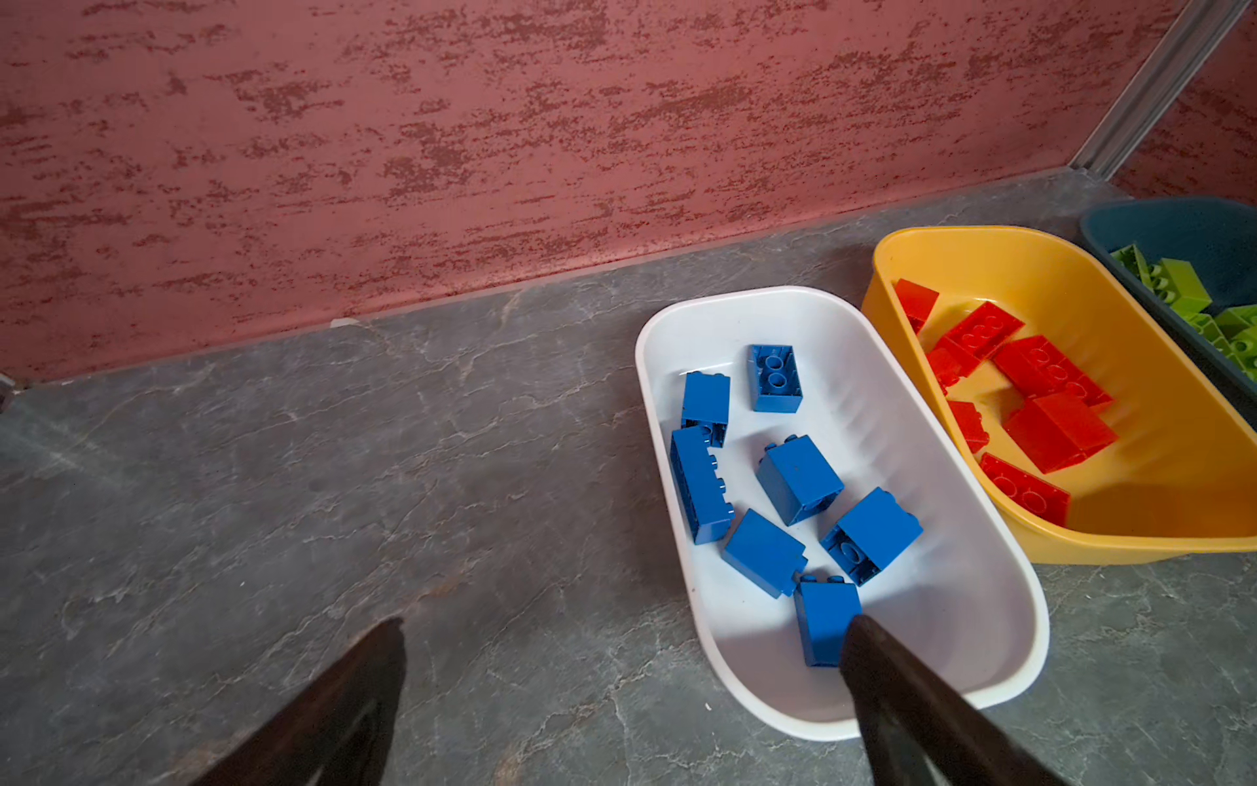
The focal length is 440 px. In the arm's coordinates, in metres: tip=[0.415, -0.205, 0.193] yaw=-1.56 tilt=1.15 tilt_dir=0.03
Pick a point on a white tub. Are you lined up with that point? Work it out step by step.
White tub: at (958, 596)
Where the gripper would land, going straight down: (633, 722)
Gap right in the image ≈ 0.182 m
Gap up in the image ≈ 0.049 m
Image right, in the arm's axes = (cos(yaw), sin(yaw)) = (cos(-1.56), sin(-1.56)) = (0.011, -1.000)
Image up, in the arm's axes = (-sin(yaw), cos(yaw)) = (1.000, 0.011)
Move = gap right × image right + gap up × image up = 0.182 × (0.011, -1.000) + 0.049 × (1.000, 0.011) = (0.051, -0.181) m
Goal = tip + move = (0.415, -0.205) + (0.051, -0.181) = (0.466, -0.386) m
Distance to move = √(0.051² + (-0.181)²) = 0.188 m
Lined up (within 0.02 m)? 0.188 ≥ 0.02, so no
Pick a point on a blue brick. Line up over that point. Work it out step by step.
Blue brick: at (871, 536)
Where the gripper would land, going straight down: (633, 722)
Gap right in the image ≈ 0.138 m
Gap up in the image ≈ 0.077 m
Image right, in the arm's axes = (cos(yaw), sin(yaw)) = (cos(-1.56), sin(-1.56)) = (0.011, -1.000)
Image up, in the arm's axes = (-sin(yaw), cos(yaw)) = (1.000, 0.011)
Move = gap right × image right + gap up × image up = 0.138 × (0.011, -1.000) + 0.077 × (1.000, 0.011) = (0.079, -0.137) m
Goal = tip + move = (0.415, -0.205) + (0.079, -0.137) = (0.494, -0.342) m
Distance to move = √(0.079² + (-0.137)²) = 0.158 m
Lined up before moving (within 0.02 m)? 0.158 ≥ 0.02, so no
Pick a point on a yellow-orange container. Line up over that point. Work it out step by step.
Yellow-orange container: at (1001, 268)
Where the gripper would land, going straight down: (633, 722)
Gap right in the image ≈ 0.319 m
Gap up in the image ≈ 0.286 m
Image right, in the arm's axes = (cos(yaw), sin(yaw)) = (cos(-1.56), sin(-1.56)) = (0.011, -1.000)
Image up, in the arm's axes = (-sin(yaw), cos(yaw)) = (1.000, 0.011)
Move = gap right × image right + gap up × image up = 0.319 × (0.011, -1.000) + 0.286 × (1.000, 0.011) = (0.290, -0.316) m
Goal = tip + move = (0.415, -0.205) + (0.290, -0.316) = (0.705, -0.521) m
Distance to move = √(0.290² + (-0.316)²) = 0.429 m
Lined up before moving (within 0.02 m)? 0.429 ≥ 0.02, so no
